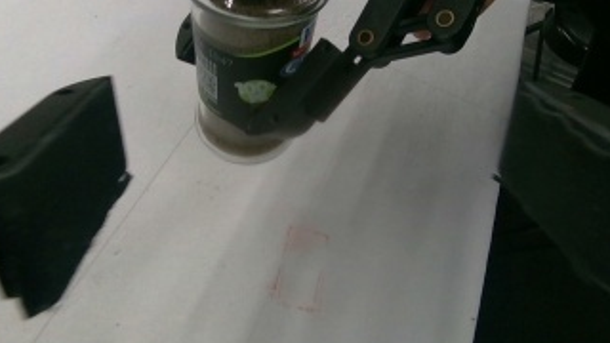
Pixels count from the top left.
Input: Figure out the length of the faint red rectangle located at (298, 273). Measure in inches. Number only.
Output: 1.8
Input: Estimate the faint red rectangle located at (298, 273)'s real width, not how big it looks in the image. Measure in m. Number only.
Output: 0.023
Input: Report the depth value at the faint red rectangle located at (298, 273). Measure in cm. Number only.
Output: 22.8
